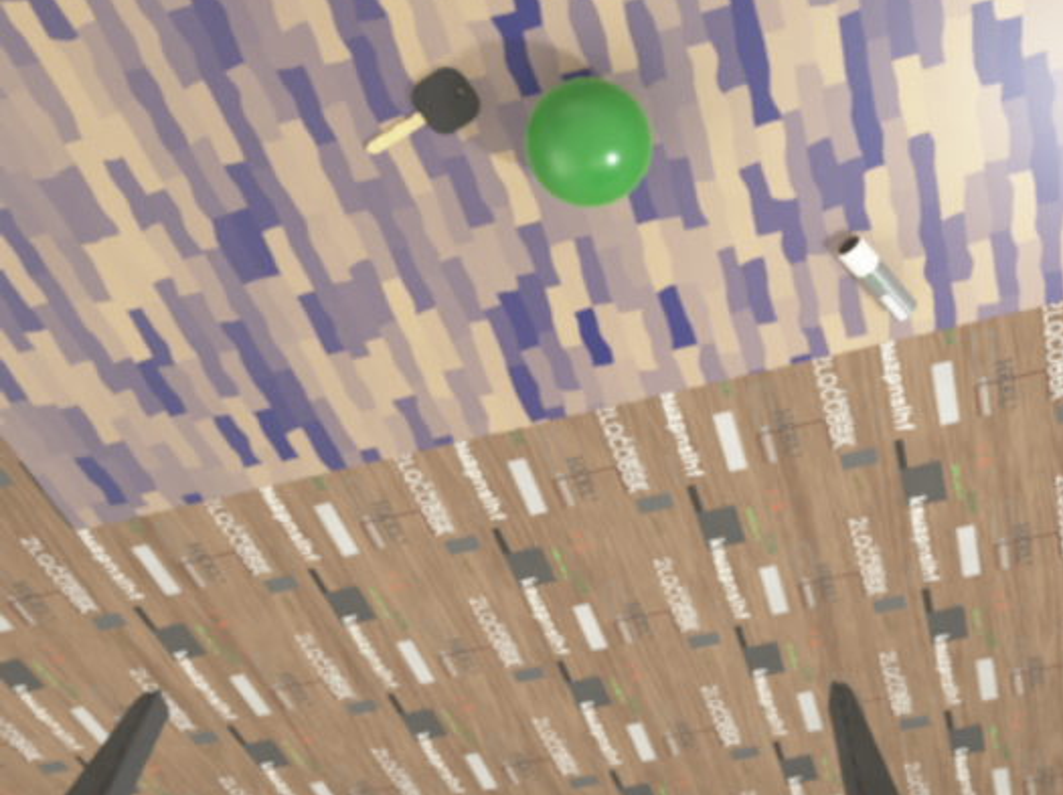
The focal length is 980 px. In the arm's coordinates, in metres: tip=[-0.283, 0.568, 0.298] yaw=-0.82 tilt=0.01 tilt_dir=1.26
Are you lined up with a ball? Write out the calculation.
Ball: pixel (588, 142)
Spot straight below the gripper: (595, 57)
Gap right in the picture ≈ -0.001 m
Gap up in the picture ≈ -0.021 m
Picture right, in the arm's axes = (cos(yaw), sin(yaw)) = (cos(-0.82), sin(-0.82)) = (0.682, -0.731)
Picture up, in the arm's axes = (-sin(yaw), cos(yaw)) = (0.731, 0.682)
Move = gap right · picture right + gap up · picture up = -0.001 · (0.682, -0.731) + (-0.021) · (0.731, 0.682) = (-0.016, -0.014) m
Goal = tip + move = (-0.283, 0.568) + (-0.016, -0.014) = (-0.299, 0.554) m
Length of the move = √((-0.016)² + (-0.014)²) = 0.021 m
Lined up (within 0.02 m)? 0.021 ≥ 0.02, so no
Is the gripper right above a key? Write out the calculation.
Key: pixel (436, 108)
Spot straight below the gripper: (595, 57)
Gap right in the picture ≈ -0.074 m
Gap up in the picture ≈ -0.022 m
Picture right, in the arm's axes = (cos(yaw), sin(yaw)) = (cos(-0.82), sin(-0.82)) = (0.682, -0.731)
Picture up, in the arm's axes = (-sin(yaw), cos(yaw)) = (0.731, 0.682)
Move = gap right · picture right + gap up · picture up = -0.074 · (0.682, -0.731) + (-0.022) · (0.731, 0.682) = (-0.067, 0.039) m
Goal = tip + move = (-0.283, 0.568) + (-0.067, 0.039) = (-0.350, 0.607) m
Length of the move = √((-0.067)² + 0.039²) = 0.078 m
Lined up (within 0.02 m)? 0.078 ≥ 0.02, so no
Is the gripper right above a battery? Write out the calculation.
Battery: pixel (877, 278)
Spot straight below the gripper: (595, 57)
Gap right in the picture ≈ 0.139 m
Gap up in the picture ≈ -0.106 m
Picture right, in the arm's axes = (cos(yaw), sin(yaw)) = (cos(-0.82), sin(-0.82)) = (0.682, -0.731)
Picture up, in the arm's axes = (-sin(yaw), cos(yaw)) = (0.731, 0.682)
Move = gap right · picture right + gap up · picture up = 0.139 · (0.682, -0.731) + (-0.106) · (0.731, 0.682) = (0.017, -0.174) m
Goal = tip + move = (-0.283, 0.568) + (0.017, -0.174) = (-0.266, 0.394) m
Length of the move = √(0.017² + (-0.174)²) = 0.175 m
Lined up (within 0.02 m)? 0.175 ≥ 0.02, so no
